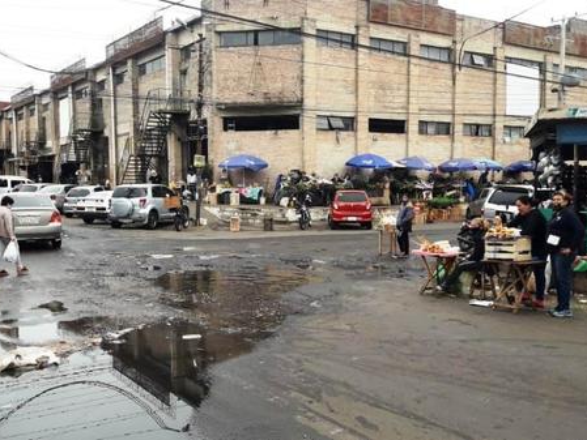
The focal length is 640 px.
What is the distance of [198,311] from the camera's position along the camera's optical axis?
397 inches

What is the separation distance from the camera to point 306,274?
46.9ft

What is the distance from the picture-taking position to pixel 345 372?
687 centimetres

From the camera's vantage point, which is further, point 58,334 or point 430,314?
point 430,314

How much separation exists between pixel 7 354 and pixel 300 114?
28593 mm

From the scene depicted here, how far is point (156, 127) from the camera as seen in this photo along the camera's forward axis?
38.2 meters

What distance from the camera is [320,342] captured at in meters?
8.19

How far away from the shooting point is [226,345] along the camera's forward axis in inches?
315

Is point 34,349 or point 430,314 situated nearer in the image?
point 34,349

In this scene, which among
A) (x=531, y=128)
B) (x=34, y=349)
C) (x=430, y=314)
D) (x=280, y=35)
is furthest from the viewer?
(x=280, y=35)

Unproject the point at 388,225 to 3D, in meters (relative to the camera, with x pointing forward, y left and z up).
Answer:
(18.59, -2.73, -0.15)

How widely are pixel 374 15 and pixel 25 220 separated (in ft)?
86.1

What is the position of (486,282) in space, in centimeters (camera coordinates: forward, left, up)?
(1199, -355, -115)

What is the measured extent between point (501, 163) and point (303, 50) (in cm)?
1745

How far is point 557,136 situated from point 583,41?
39833 mm

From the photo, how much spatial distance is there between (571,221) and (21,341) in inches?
313

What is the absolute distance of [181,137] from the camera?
38.2 m

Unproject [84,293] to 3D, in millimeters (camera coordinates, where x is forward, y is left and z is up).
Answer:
(11500, 3828, -1341)

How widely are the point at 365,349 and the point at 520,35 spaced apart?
138 ft

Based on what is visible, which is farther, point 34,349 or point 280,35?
point 280,35

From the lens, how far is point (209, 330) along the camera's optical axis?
8759 millimetres

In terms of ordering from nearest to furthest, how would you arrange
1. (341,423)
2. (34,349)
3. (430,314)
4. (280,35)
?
(341,423) < (34,349) < (430,314) < (280,35)

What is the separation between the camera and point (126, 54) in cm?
4308
